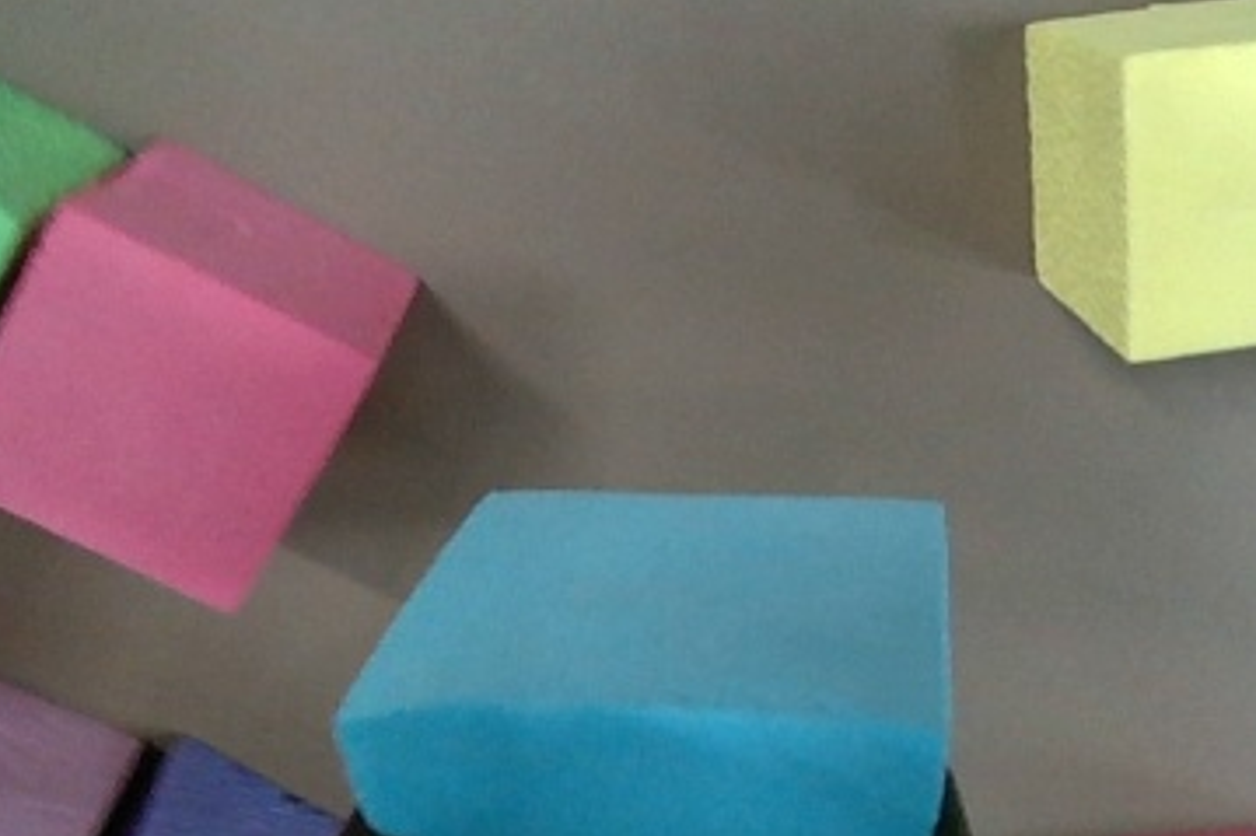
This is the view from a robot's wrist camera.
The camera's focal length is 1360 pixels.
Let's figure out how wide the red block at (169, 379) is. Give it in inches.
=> 2.3 in
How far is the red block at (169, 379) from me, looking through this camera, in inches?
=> 9.4 in
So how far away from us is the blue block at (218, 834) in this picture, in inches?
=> 11.8 in
